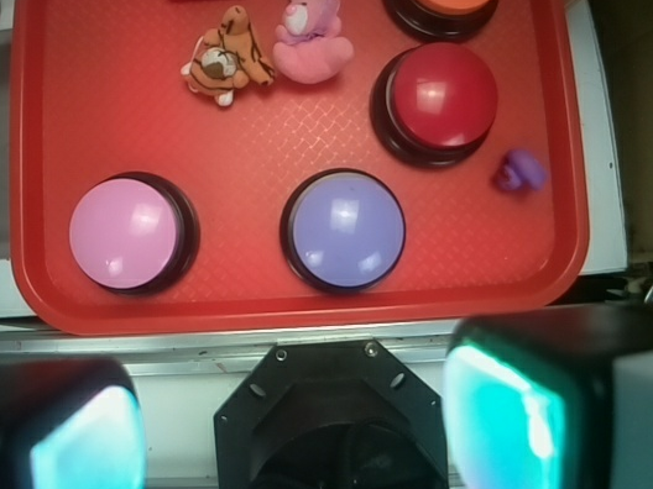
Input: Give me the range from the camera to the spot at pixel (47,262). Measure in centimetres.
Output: I'd estimate 27.0 centimetres.
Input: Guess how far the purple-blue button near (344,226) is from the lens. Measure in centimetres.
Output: Around 25.6 centimetres.
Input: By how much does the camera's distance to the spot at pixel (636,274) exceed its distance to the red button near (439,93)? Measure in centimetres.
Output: The gap is 6.2 centimetres.
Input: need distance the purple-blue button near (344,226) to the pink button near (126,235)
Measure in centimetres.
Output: Somewhere around 13.4 centimetres.
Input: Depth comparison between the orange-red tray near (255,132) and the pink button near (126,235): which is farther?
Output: the orange-red tray
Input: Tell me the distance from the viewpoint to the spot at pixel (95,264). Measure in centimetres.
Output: Estimated at 23.7 centimetres.
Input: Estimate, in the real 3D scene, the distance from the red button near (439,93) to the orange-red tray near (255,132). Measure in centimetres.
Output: Estimated: 12.8 centimetres.
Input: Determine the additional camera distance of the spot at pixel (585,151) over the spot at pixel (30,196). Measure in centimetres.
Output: 6.0 centimetres behind.
